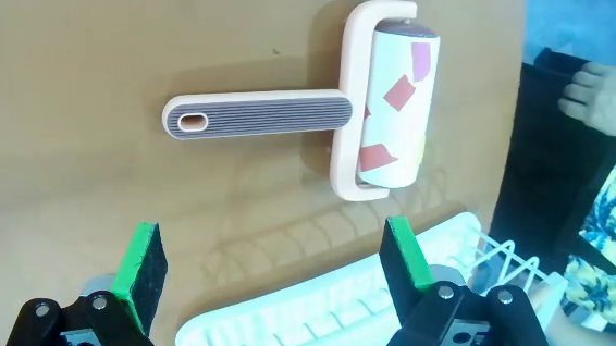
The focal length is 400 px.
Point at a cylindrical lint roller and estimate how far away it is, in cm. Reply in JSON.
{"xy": [404, 46], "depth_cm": 22.1}
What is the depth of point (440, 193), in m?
0.34
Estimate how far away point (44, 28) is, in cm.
18.3
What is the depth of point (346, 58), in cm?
23.3
